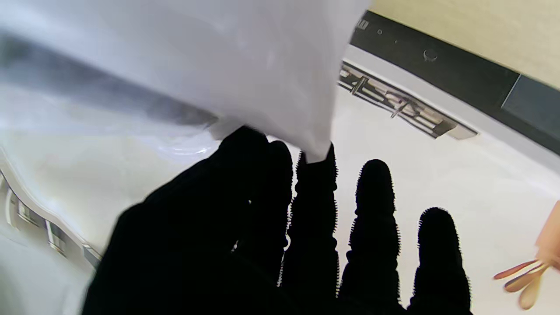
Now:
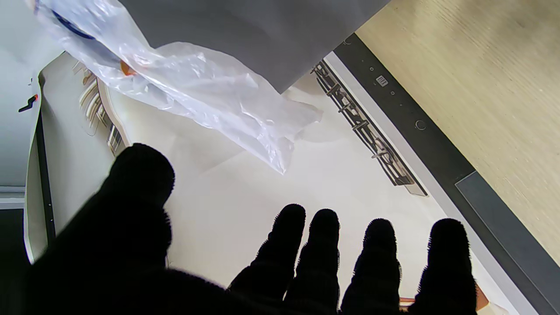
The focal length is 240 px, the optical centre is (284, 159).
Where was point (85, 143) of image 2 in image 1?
[20, 259]
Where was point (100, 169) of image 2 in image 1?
[52, 284]
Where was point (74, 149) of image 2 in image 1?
[7, 274]
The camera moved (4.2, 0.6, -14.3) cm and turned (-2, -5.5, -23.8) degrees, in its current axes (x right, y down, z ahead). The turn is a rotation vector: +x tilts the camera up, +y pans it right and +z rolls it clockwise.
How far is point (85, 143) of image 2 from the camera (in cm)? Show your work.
In image 1: (20, 259)
Lens distortion: too large to triangulate
Estimated depth ≈ 66.3 cm
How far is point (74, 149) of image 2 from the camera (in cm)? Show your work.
In image 1: (7, 274)
Lens distortion: too large to triangulate
Estimated depth ≈ 67.0 cm
